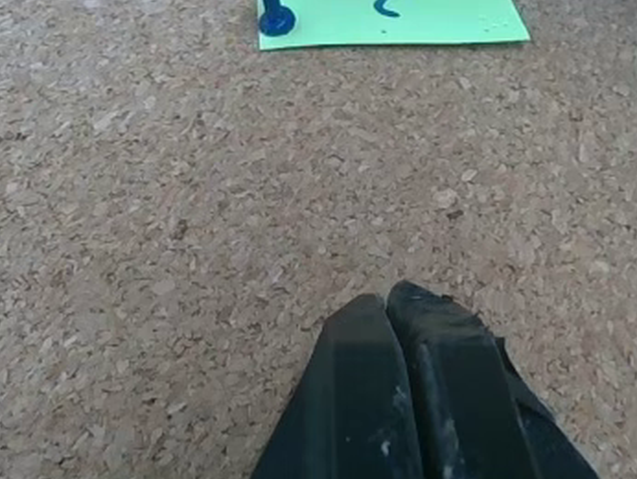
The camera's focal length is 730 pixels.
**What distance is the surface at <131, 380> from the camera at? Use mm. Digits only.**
99

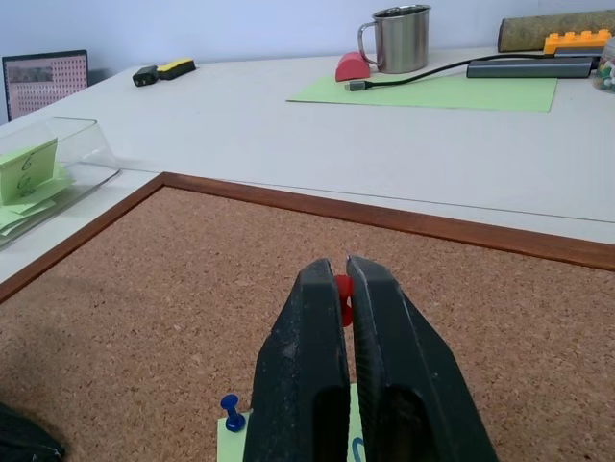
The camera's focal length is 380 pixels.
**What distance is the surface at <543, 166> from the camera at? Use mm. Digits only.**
269

